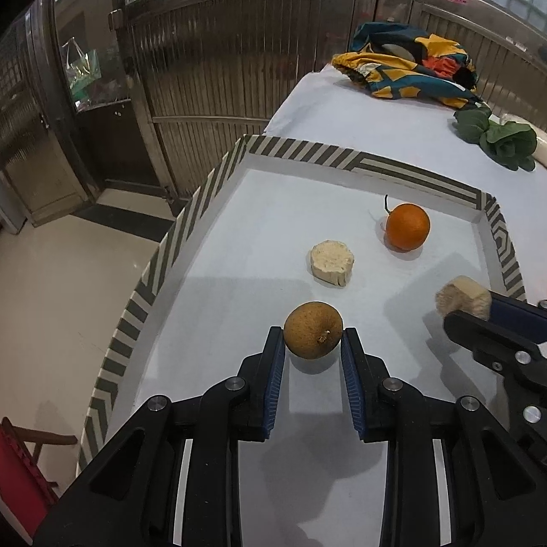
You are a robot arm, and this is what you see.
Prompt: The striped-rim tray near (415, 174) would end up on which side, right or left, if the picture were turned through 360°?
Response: right

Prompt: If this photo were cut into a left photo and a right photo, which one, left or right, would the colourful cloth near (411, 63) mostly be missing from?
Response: left

